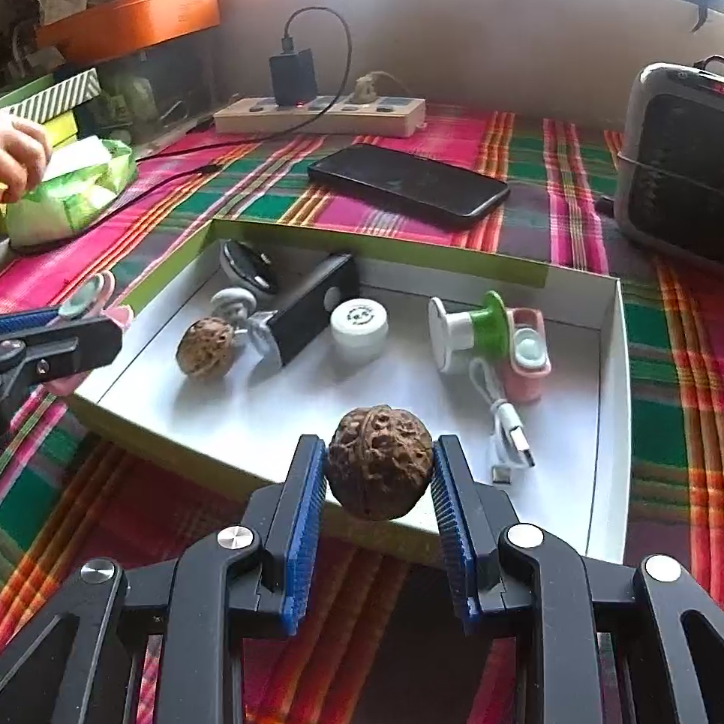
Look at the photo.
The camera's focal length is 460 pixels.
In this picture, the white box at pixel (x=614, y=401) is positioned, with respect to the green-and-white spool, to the right.
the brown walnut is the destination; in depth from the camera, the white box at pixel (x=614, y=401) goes closer
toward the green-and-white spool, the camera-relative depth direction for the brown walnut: farther
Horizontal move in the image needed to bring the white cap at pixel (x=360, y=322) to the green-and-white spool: right.
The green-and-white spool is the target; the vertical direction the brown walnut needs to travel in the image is up.
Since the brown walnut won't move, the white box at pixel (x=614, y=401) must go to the left in the image to meet it.
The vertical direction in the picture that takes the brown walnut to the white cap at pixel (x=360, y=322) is up.
